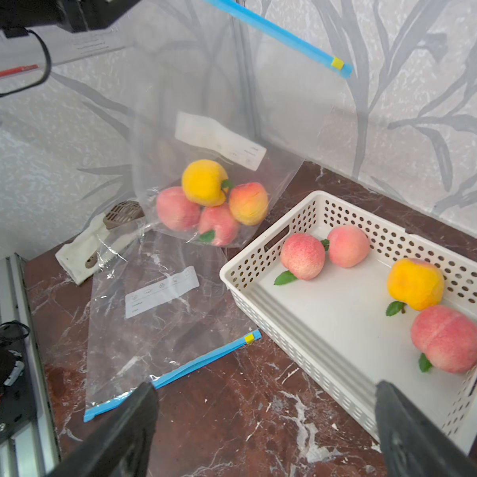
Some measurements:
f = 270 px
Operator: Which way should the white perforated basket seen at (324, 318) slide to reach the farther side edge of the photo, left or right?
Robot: left
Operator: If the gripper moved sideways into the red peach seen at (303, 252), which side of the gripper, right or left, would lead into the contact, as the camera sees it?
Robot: right
